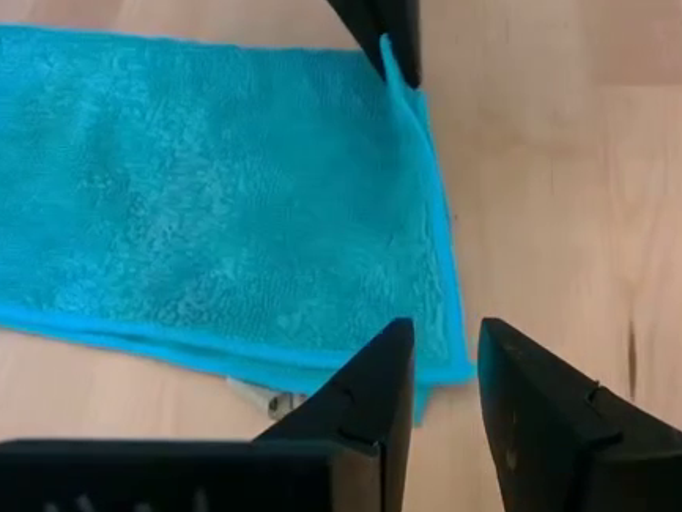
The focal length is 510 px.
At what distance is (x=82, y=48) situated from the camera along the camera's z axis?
10.46 inches

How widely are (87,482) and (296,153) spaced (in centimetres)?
19.2

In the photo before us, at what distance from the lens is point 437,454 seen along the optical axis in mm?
162

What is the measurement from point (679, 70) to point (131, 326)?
0.829 ft

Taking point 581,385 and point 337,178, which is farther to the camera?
point 337,178

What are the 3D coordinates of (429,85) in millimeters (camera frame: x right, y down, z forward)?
(40, -77, 227)

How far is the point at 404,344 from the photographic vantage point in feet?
0.295

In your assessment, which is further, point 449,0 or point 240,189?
point 449,0

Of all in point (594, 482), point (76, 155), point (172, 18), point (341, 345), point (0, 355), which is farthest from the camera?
point (172, 18)

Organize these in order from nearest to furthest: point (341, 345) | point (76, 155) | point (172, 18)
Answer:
1. point (341, 345)
2. point (76, 155)
3. point (172, 18)

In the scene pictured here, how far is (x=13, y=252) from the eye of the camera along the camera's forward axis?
22.1 centimetres

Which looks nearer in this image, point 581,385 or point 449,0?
point 581,385

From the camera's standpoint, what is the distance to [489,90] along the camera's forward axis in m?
0.221

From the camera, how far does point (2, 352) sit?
0.203 m

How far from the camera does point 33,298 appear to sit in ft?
0.688

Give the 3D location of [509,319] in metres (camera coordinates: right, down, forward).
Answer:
(0.060, 0.023, 0.177)

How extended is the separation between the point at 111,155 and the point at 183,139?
0.106 feet

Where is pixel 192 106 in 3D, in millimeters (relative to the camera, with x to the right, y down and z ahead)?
(-66, -68, 239)

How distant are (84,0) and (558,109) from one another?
0.252 m

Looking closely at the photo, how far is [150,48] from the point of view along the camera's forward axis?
25.9 cm

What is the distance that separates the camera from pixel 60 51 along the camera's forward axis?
267mm

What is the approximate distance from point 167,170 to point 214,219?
0.035m

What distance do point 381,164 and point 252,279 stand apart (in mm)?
69
